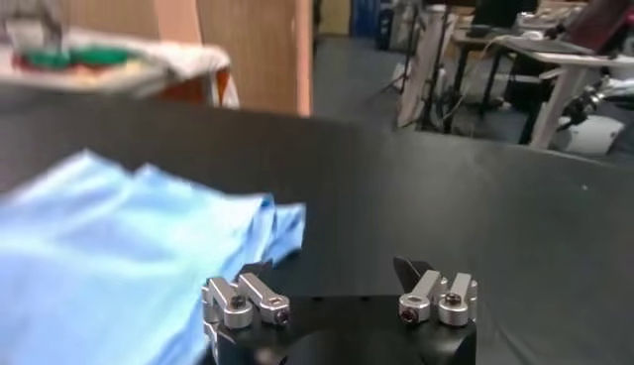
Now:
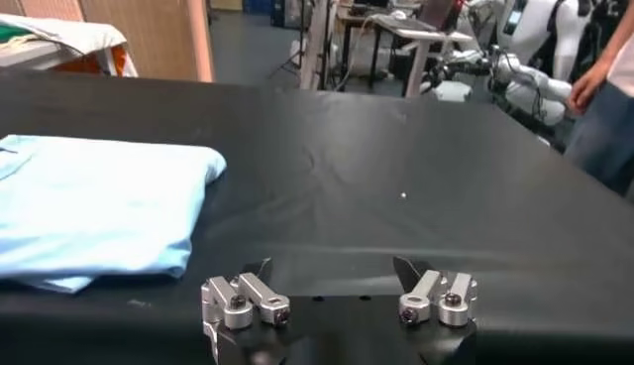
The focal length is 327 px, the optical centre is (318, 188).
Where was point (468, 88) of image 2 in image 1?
[619, 125]
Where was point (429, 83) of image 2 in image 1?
[568, 119]
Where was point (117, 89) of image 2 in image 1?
[197, 121]
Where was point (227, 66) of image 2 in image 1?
[327, 92]
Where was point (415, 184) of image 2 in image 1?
out of view
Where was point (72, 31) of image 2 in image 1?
[182, 53]
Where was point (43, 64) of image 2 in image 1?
[148, 88]
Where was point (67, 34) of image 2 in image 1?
[177, 56]
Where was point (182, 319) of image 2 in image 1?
out of view
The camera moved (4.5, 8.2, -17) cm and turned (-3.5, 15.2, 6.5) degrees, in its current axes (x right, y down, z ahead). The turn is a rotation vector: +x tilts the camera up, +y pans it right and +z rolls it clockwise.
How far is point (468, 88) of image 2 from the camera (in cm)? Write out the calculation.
Same point in image 1: (619, 125)
Lens distortion: small
Without the rotation = (619, 125) rotated by (3.5, -15.2, -6.5) degrees = (483, 92)
Shift in x = 483 - 468 = 15 px
Pixels from centre = 483 - 318 = 165 px
Depth = (focal length * move right - pixels from centre * move ahead) / shift = (327 * 4.5 - 165 * (-17)) / 15 = (1471.5 - (-2805)) / 15 = 4276.5 / 15 = 285.1 cm
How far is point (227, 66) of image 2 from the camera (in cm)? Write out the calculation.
Same point in image 1: (327, 92)
Lens distortion: small
Without the rotation = (327, 92) rotated by (3.5, -15.2, -6.5) degrees = (225, 71)
Shift in y = 71 - 66 = 5 px, too small to triangulate
Estimated depth ~ 364.6 cm
